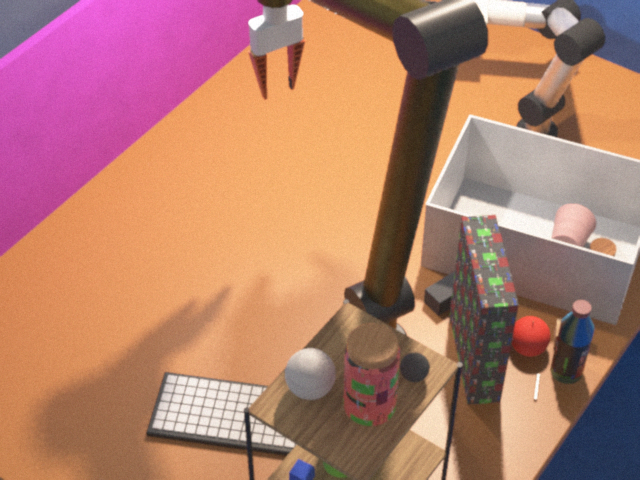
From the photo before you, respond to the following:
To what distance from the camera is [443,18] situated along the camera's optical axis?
61.64 inches

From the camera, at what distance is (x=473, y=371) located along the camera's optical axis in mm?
2099

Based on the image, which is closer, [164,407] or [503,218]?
[164,407]

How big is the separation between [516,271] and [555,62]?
432mm

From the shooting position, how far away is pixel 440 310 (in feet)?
7.528

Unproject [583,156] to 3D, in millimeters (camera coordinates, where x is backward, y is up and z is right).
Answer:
(-2379, 159, 502)

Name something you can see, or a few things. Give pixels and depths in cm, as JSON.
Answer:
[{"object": "bottle", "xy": [573, 344], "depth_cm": 211.8}, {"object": "ball", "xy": [414, 367], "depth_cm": 163.8}]

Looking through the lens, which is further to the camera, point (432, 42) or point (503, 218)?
point (503, 218)

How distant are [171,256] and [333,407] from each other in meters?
0.844

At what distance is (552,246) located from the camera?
2211 millimetres

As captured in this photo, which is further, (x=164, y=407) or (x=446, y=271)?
(x=446, y=271)

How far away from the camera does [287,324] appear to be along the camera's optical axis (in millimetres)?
2291

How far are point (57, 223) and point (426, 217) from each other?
73.5cm

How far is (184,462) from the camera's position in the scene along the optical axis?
2093 mm

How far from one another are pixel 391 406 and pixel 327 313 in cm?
71.6

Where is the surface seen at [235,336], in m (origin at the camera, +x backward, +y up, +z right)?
(-2.273, -0.176, -0.154)

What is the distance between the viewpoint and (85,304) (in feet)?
7.622

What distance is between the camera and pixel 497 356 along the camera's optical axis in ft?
6.802
